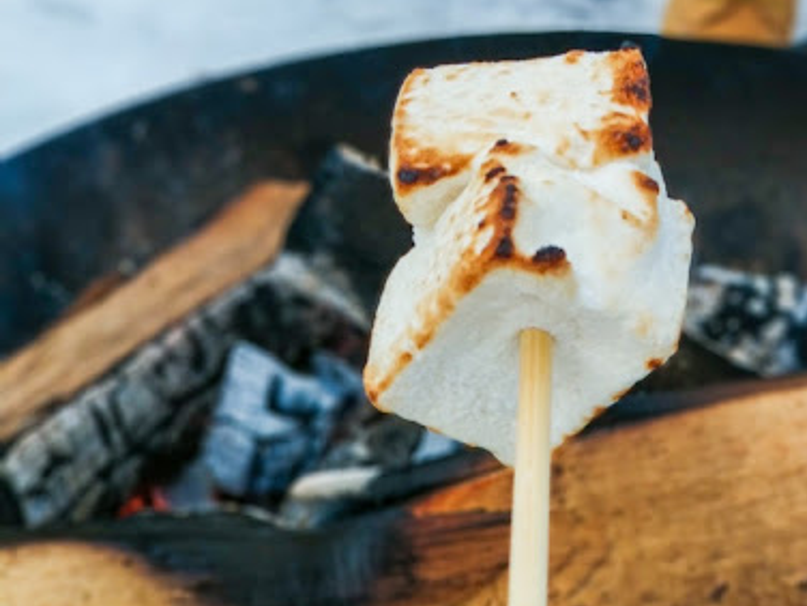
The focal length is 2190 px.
Prompt: Please work out how wide the blackened wood piece at pixel column 353, row 220 is. Answer in a sentence.
Response: The estimated width of the blackened wood piece at pixel column 353, row 220 is 5.8 centimeters.

